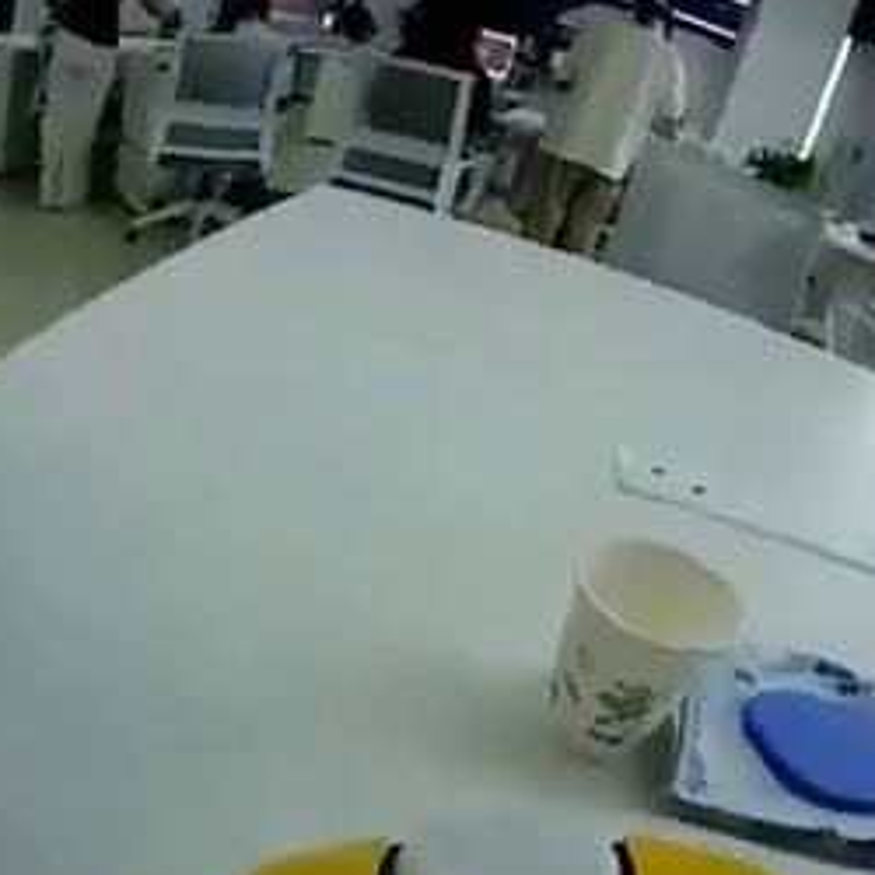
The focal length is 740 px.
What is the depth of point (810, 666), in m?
0.397
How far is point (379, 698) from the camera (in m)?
0.310
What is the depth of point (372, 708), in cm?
30.4
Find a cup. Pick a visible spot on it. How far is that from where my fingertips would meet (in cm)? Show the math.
Where the fingertips would meet: at (492, 804), depth ≈ 12.4 cm
Cup: at (610, 652), depth ≈ 27.5 cm
Forward = object depth − fingertip depth = 27.5 − 12.4 = 15.1 cm
Right of the fingertips ≈ 4.2 cm
Down from the fingertips ≈ 0.0 cm
Straight-line distance = √(forward² + right² + down²) = √(15.1² + 4.2² + 0.0²) = 15.7 cm
